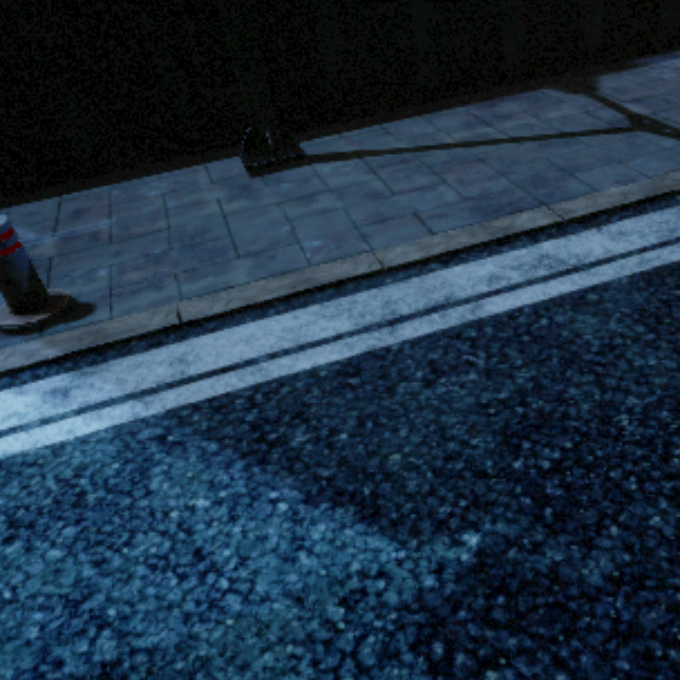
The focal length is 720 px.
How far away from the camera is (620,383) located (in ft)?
10.3

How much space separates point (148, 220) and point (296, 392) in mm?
2948

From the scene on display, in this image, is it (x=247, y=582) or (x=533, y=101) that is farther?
(x=533, y=101)

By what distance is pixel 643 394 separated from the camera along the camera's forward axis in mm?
3040

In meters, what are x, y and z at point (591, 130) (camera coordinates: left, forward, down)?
(-2.16, 6.09, -1.75)

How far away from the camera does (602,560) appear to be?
2323 mm

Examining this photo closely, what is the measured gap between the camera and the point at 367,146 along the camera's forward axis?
670 cm

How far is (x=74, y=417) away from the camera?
3797 mm

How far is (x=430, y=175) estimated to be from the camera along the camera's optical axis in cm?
583

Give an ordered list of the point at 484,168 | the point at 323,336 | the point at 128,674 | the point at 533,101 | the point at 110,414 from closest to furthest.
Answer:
the point at 128,674 < the point at 110,414 < the point at 323,336 < the point at 484,168 < the point at 533,101

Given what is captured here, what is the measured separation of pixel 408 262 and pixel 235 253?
4.20 feet

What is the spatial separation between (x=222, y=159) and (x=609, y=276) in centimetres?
417

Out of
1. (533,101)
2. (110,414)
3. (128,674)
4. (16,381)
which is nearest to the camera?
(128,674)

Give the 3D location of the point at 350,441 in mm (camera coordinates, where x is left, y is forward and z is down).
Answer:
(-59, 3181, 465)

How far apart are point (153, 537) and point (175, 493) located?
25 cm

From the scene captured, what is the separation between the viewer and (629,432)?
285 centimetres

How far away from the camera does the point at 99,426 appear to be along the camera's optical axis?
12.1 ft

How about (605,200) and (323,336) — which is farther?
(605,200)

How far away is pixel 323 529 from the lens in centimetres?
276

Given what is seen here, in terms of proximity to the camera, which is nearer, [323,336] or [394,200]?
[323,336]

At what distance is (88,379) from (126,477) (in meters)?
0.99

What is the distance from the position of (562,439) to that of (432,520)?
27.1 inches

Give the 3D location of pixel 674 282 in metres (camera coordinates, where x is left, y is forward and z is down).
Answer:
(-1.85, 3.79, -0.31)
